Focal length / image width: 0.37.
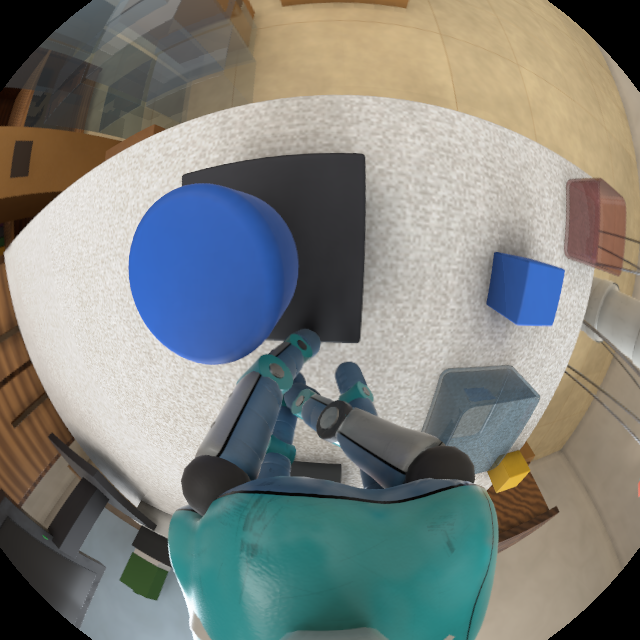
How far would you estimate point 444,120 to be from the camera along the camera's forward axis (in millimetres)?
126

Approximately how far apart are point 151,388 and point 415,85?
132.7 centimetres

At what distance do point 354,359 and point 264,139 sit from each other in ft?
0.68

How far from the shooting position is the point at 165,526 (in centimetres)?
49.2

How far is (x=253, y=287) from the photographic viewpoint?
0.05 m

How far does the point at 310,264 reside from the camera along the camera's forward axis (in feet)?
0.38

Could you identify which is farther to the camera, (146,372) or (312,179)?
(146,372)

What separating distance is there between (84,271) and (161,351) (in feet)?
0.56

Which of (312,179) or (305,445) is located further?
(305,445)

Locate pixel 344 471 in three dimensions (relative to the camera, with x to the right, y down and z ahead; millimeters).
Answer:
(34, 212, 283)

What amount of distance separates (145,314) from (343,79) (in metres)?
1.17

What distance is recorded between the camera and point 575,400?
113.6cm

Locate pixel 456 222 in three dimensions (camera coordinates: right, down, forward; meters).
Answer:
(0.111, -0.079, 0.159)

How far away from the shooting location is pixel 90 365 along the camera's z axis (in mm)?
267

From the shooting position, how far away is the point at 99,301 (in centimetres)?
21.6

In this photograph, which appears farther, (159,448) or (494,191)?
(159,448)

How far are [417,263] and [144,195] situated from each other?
0.867 feet

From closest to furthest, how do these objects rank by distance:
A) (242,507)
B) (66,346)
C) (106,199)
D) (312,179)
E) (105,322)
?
(242,507) → (312,179) → (106,199) → (105,322) → (66,346)

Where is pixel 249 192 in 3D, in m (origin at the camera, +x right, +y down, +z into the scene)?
(-0.035, -0.063, 0.102)

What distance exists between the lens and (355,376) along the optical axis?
0.12 metres

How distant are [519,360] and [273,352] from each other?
271mm

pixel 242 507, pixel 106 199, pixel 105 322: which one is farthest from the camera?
pixel 105 322

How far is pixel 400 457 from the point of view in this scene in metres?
0.04
